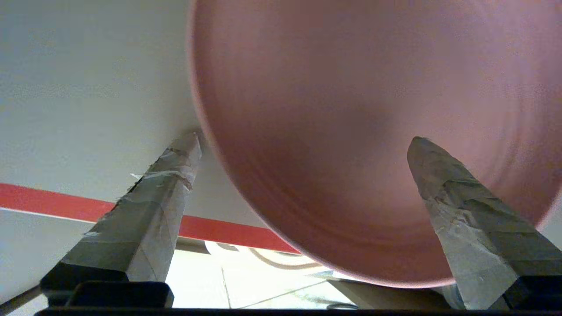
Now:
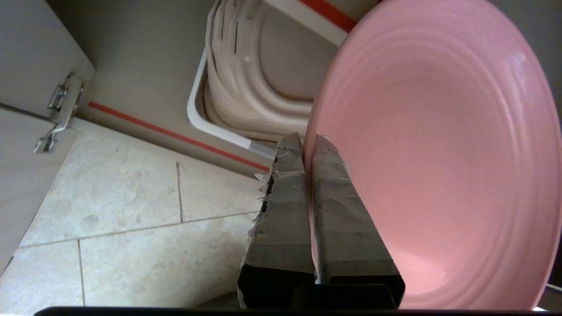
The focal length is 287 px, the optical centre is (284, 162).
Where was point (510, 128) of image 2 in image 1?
out of view
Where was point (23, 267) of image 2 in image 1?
out of view
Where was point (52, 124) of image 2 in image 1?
hidden
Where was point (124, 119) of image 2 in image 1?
hidden
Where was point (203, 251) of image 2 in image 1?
out of view
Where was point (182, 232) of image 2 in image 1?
out of view
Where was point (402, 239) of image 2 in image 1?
out of view
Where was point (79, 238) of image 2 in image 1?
out of view
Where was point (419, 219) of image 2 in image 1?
out of view
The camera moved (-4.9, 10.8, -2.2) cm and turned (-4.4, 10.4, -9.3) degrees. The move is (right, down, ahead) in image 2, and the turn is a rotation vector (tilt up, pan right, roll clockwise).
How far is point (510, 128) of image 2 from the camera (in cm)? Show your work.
Same point in image 1: out of view, so can't triangulate
Estimated depth ≈ 19.5 cm
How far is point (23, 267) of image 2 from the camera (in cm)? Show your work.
Same point in image 1: out of view, so can't triangulate
Estimated depth ≈ 48.7 cm
